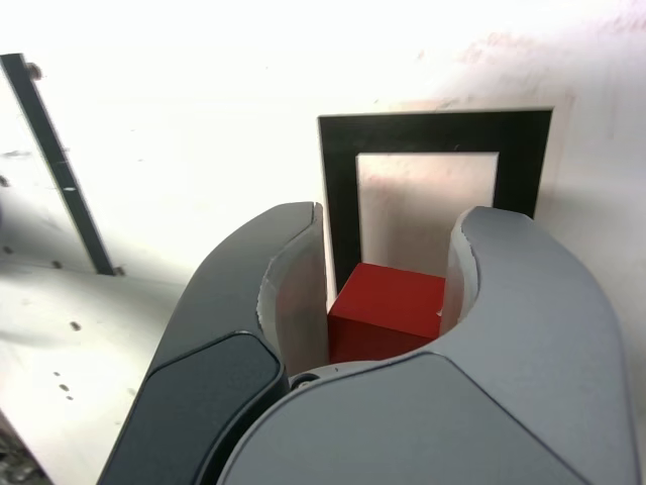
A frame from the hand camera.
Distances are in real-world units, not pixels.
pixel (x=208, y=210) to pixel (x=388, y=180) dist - 108 mm.
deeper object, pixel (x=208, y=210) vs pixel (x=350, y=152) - Pixel (x=208, y=210).
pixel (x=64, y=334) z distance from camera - 356 mm.
